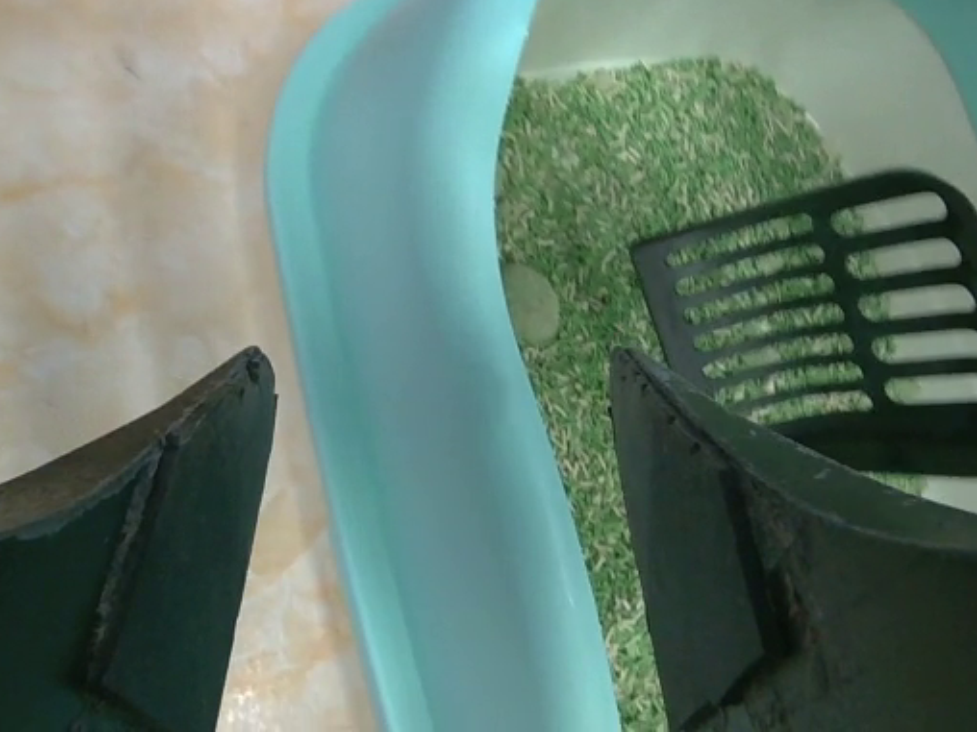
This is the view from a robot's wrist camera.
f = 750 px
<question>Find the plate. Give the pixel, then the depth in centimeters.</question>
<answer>plate not found</answer>
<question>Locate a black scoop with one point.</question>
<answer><843, 319></answer>
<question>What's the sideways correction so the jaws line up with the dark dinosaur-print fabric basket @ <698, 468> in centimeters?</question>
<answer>dark dinosaur-print fabric basket not found</answer>
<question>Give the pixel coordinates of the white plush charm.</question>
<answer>no white plush charm in this image</answer>
